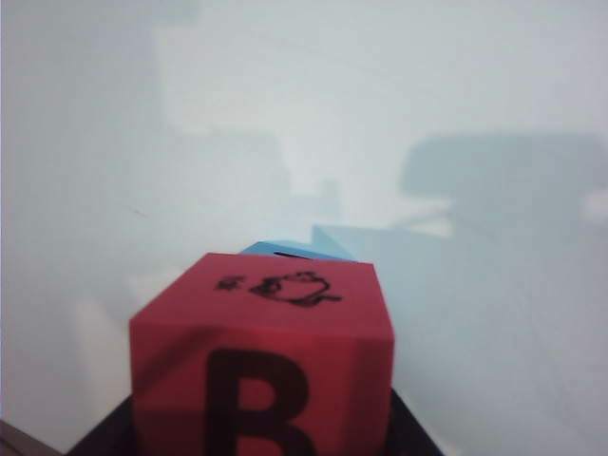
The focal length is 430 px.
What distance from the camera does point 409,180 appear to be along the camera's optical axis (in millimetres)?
193

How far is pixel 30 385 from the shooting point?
0.749 ft

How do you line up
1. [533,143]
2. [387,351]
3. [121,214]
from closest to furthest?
1. [387,351]
2. [533,143]
3. [121,214]

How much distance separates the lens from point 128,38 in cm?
20.2

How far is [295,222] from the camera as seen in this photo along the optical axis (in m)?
0.202

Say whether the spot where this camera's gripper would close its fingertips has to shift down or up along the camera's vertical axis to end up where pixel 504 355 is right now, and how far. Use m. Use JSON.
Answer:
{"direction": "down", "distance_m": 0.021}

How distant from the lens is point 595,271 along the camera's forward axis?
0.188 m

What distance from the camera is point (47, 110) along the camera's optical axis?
0.211 meters

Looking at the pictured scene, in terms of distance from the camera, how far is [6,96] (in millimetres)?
213

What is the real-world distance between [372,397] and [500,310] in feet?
0.455

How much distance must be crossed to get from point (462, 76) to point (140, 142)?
0.491 ft

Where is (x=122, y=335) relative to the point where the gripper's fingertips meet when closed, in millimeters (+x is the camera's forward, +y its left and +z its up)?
(123, 86, -18)

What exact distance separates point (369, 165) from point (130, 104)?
0.116 metres

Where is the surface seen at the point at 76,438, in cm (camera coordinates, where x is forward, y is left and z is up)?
(22.8, 12.3, -11.2)

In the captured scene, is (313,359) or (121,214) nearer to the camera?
(313,359)

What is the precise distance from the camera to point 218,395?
0.078 meters

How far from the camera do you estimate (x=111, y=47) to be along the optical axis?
20.4 cm

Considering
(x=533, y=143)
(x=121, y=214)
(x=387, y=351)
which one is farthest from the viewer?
(x=121, y=214)

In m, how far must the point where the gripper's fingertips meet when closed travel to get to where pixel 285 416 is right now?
0.018

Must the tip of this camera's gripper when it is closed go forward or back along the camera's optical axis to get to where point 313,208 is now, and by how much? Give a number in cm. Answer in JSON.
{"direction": "forward", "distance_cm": 10.4}

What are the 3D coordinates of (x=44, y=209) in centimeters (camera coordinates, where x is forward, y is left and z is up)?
(21.7, 13.2, 0.9)

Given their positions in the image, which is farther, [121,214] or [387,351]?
[121,214]

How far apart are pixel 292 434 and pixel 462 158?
0.147m

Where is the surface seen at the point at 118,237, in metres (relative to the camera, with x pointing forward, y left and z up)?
(0.214, 0.094, -0.006)

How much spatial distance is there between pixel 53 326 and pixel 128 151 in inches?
3.90

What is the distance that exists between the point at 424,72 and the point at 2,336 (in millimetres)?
248

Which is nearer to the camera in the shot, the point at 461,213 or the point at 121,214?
the point at 461,213
